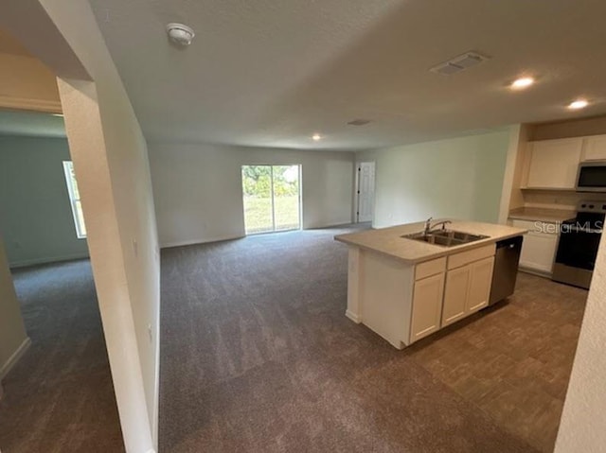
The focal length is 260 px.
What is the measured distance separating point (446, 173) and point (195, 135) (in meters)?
4.97

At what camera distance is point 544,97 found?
2527 millimetres

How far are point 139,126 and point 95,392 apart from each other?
10.0 ft

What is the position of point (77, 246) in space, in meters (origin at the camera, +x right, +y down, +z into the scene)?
(-4.42, 0.39, 5.11)

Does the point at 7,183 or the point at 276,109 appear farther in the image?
the point at 7,183

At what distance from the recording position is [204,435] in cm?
159

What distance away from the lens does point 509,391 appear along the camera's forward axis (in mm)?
1869

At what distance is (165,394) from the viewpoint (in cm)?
188

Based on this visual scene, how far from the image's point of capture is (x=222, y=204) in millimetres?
6199

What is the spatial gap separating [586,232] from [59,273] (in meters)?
7.66

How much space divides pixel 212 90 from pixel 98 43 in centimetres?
102

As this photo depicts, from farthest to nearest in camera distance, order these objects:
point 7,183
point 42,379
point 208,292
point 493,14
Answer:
point 7,183 → point 208,292 → point 42,379 → point 493,14

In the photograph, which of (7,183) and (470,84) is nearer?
(470,84)

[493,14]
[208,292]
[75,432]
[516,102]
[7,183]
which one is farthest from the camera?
[7,183]

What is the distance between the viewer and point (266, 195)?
267 inches

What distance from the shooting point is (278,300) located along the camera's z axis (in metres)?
3.26

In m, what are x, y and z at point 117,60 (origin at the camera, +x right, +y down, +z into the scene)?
(-1.14, -1.02, 1.61)

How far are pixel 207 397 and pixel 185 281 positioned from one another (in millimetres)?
2316

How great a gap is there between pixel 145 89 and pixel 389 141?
15.4 ft

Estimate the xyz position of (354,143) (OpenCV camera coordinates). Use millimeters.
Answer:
(1136, -1835, 5750)

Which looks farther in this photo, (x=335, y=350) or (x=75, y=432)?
(x=335, y=350)

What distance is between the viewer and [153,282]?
2.84 metres

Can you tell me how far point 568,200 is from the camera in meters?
3.92
